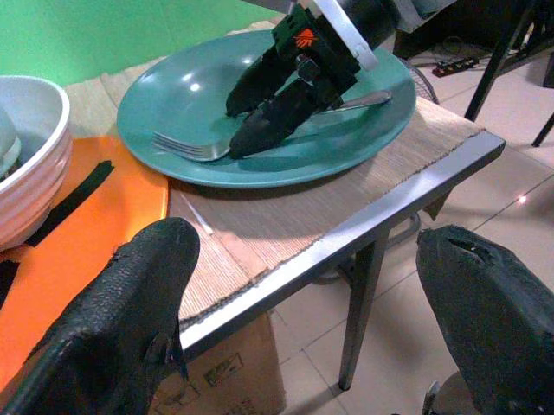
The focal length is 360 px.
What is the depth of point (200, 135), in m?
0.286
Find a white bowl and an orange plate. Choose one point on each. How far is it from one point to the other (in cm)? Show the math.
White bowl: at (35, 104), depth ≈ 22.6 cm
Orange plate: at (56, 268), depth ≈ 21.5 cm
Difference in the image plane ≈ 10.6 cm
Depth difference = 22.6 - 21.5 = 1.1 cm
Distance = √(difference in the image plane² + depth difference²) = √(10.6² + 1.1²) = 10.7 cm
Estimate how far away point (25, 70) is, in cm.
34.3
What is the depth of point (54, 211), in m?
0.241
